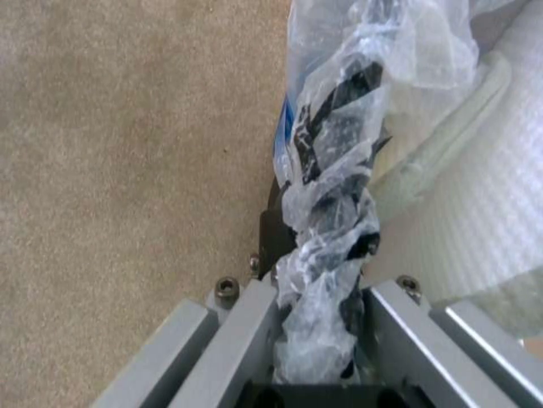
Tell me the distance between the camera and pixel 214,258. (Unit: centimetres)
=> The camera is separated from pixel 214,258 by 42.0 cm.
Judge whether pixel 159,237 lies more than 50 cm away from the camera. Return a boolean.
=> False
Depth of pixel 185,26 from the viewer (centimetres)?
=> Seen from the camera, pixel 185,26 lies at a depth of 45.8 cm.
How far apart, point to point, are pixel 197,120 and pixel 214,258 (centimetres)?
=> The distance separating pixel 197,120 and pixel 214,258 is roughly 16.6 cm.
Check the photo: how much farther is pixel 197,120 than pixel 126,322 (centimetres)?
=> Taking pixel 126,322 as the reference, pixel 197,120 is farther away by 6.1 cm.
Find the depth of pixel 189,246. (Unit: centimetres)
=> The camera is separated from pixel 189,246 by 41.3 cm.
What's the distance from my viewpoint to pixel 165,161 (centimetres)?
=> The distance from the camera to pixel 165,161 is 42.1 cm.
